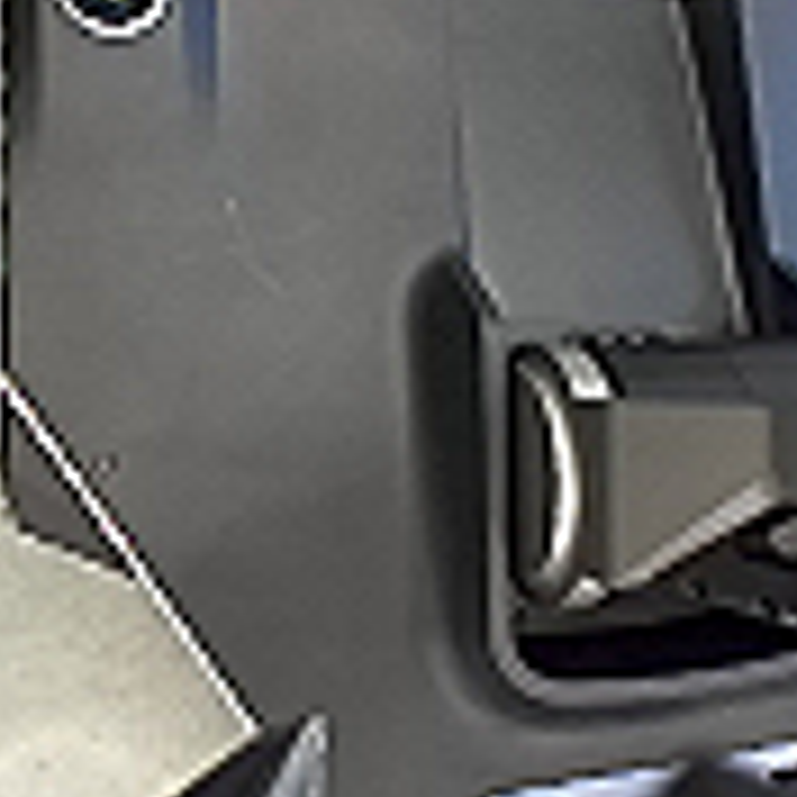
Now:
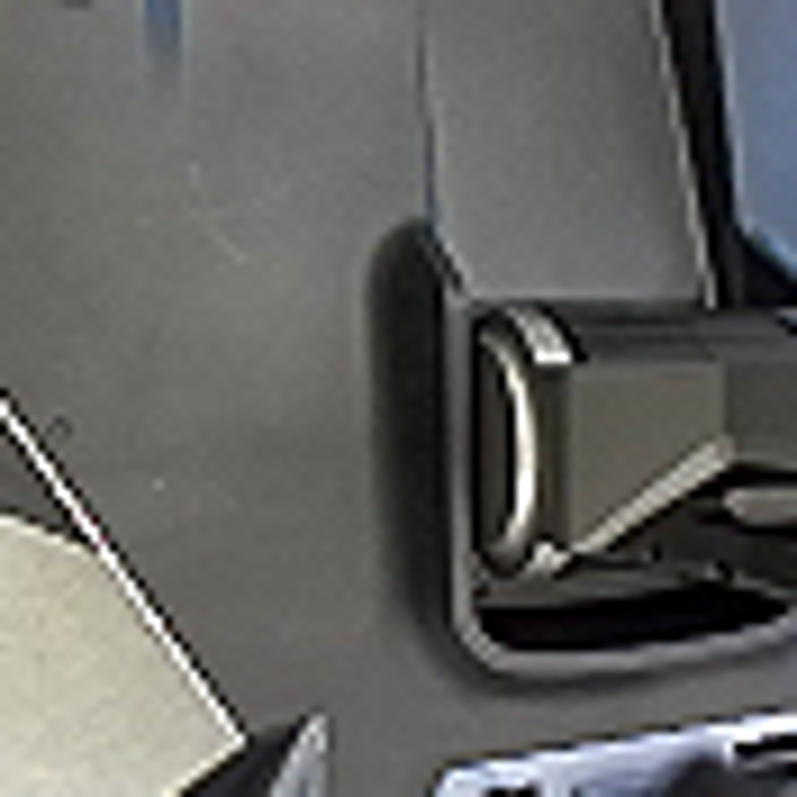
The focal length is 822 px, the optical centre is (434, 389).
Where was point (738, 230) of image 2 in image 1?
[766, 256]
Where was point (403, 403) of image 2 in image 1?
[438, 432]
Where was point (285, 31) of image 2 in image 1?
[320, 66]
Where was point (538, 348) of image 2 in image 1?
[575, 380]
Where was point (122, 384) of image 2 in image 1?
[163, 417]
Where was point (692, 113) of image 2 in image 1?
[719, 138]
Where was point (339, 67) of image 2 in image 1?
[373, 101]
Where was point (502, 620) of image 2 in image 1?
[538, 646]
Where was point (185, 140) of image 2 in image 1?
[224, 175]
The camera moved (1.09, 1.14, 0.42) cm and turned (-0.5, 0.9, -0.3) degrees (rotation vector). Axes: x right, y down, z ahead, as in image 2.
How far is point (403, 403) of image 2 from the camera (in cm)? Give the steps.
Same point in image 1: (438, 432)
Lens distortion: small
Corrected for the turn = (438, 432) rotated by (0.5, -0.9, 0.3) degrees = (425, 425)
Disparity in x = 425 − 403 = 22 px
Pixels from centre = 425 − 434 = -9 px
Depth = (focal length × move right − pixels from centre × move ahead) / disparity = (822 × 1.09 − (-9) × 0.42) / 22 = (895.98 − (-3.78)) / 22 = 899.76 / 22 = 40.9 cm
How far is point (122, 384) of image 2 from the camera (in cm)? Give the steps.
Same point in image 1: (163, 417)
Lens distortion: small
Corrected for the turn = (163, 417) rotated by (0.5, -0.9, 0.3) degrees = (149, 408)
Disparity in x = 149 − 122 = 27 px
Pixels from centre = 149 − 434 = -285 px
Depth = (focal length × move right − pixels from centre × move ahead) / disparity = (822 × 1.09 − (-285) × 0.42) / 27 = (895.98 − (-119.7)) / 27 = 1015.68 / 27 = 37.6 cm
